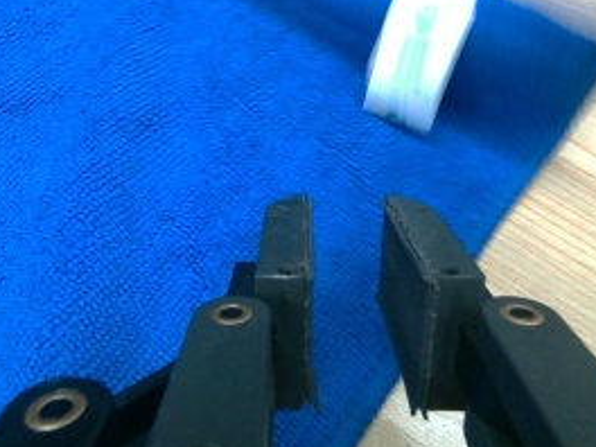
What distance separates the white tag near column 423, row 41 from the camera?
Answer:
The camera is 135 mm from the white tag near column 423, row 41.
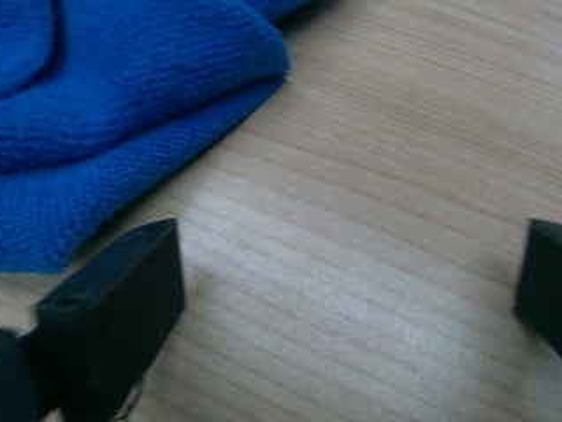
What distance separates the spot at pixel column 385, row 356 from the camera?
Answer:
The camera is 91 mm from the spot at pixel column 385, row 356.
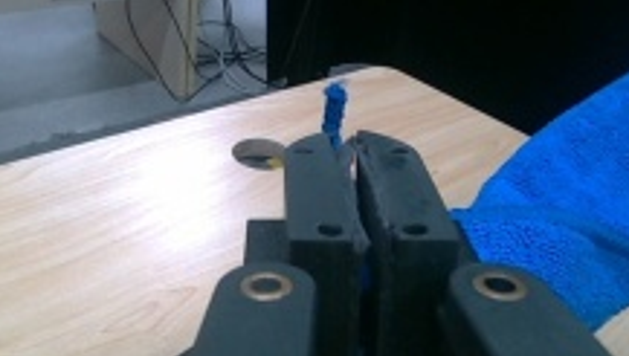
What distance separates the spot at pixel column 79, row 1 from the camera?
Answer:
The camera is 1482 mm from the spot at pixel column 79, row 1.
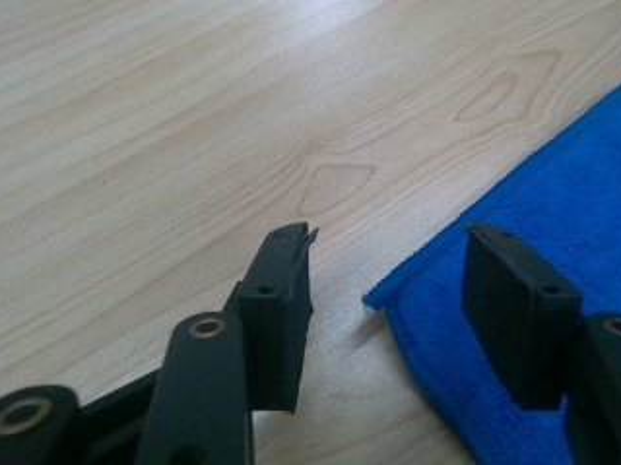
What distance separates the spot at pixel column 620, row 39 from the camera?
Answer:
The camera is 170 mm from the spot at pixel column 620, row 39.
